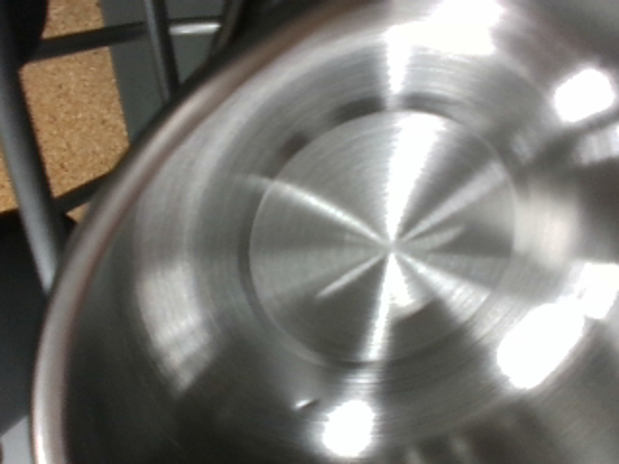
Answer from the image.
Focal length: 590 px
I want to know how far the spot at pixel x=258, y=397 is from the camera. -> 0.132 m
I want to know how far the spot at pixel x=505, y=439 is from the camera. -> 0.136 m
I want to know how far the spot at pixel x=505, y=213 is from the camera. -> 0.135 m
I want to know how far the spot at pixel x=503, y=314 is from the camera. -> 0.143 m
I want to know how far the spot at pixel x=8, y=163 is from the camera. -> 0.083 m
